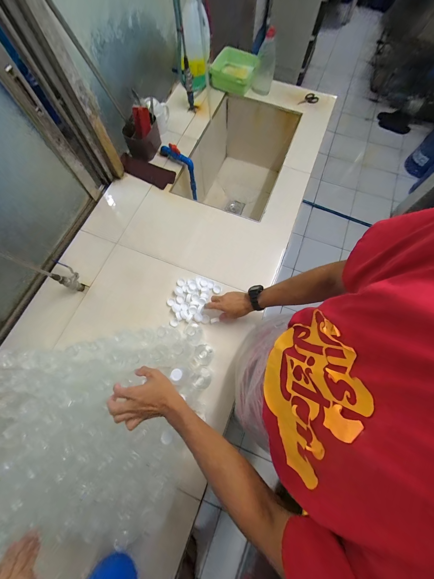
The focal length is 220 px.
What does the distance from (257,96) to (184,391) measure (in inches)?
53.02

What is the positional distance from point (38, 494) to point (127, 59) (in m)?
1.36

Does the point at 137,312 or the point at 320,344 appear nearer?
the point at 320,344

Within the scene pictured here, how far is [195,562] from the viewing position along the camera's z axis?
1165 mm

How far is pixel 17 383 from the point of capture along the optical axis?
0.55 m

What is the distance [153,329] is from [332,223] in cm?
172.3

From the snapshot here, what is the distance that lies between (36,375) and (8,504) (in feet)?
0.84

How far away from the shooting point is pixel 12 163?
621 mm

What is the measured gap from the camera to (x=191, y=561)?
1.16m

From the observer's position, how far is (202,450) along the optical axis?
407mm

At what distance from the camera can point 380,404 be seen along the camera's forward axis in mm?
218

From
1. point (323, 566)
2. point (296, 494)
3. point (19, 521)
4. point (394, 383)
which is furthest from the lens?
point (19, 521)

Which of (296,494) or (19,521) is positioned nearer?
(296,494)

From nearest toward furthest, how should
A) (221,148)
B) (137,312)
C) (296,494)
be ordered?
(296,494)
(137,312)
(221,148)

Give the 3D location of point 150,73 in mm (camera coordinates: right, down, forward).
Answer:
(-291, -945, 984)

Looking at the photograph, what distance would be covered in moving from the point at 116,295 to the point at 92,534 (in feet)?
1.99

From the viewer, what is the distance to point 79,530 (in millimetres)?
469

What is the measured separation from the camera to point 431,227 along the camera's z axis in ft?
0.84

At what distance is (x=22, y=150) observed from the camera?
2.050 ft

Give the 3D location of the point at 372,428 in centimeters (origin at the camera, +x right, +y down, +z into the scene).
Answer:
(15.0, 13.5, 21.7)

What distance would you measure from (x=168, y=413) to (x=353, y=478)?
0.35 m

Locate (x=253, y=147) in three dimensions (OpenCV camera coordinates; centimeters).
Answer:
(22.0, -84.3, 133.8)

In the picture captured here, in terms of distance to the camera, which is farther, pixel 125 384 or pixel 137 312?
pixel 137 312
